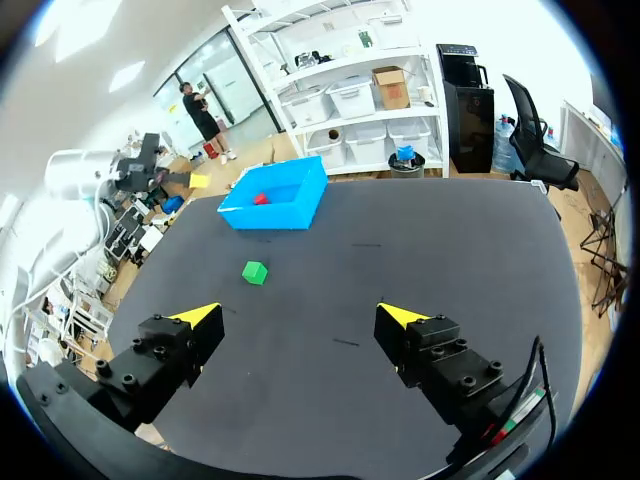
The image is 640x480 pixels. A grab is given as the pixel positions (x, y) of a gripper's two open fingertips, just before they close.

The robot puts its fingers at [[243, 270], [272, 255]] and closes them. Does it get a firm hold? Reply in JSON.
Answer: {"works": false, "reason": "slips"}

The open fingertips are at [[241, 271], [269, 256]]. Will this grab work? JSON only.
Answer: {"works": false, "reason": "slips"}

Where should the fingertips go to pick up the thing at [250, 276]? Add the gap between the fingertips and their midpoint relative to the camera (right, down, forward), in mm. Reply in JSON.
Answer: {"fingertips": [[242, 290], [272, 260]], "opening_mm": 80, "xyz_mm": [-92, 77, 373]}

